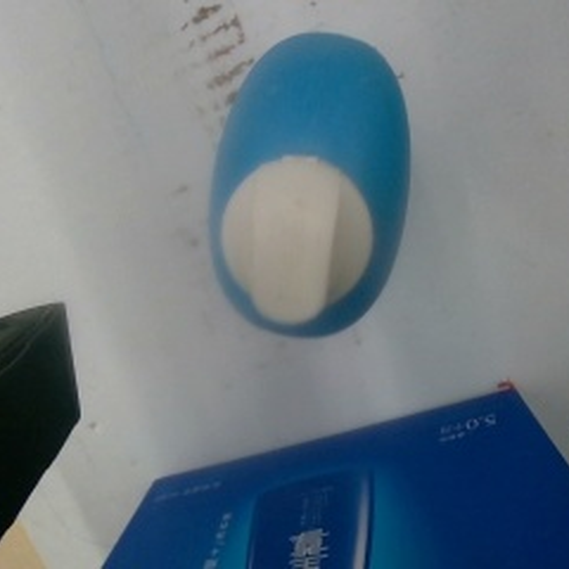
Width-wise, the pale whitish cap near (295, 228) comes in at 3 centimeters.
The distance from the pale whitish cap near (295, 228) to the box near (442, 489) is 19 centimeters.
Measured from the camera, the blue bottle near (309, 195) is 11 centimeters away.
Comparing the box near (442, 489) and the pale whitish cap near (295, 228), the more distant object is the box.
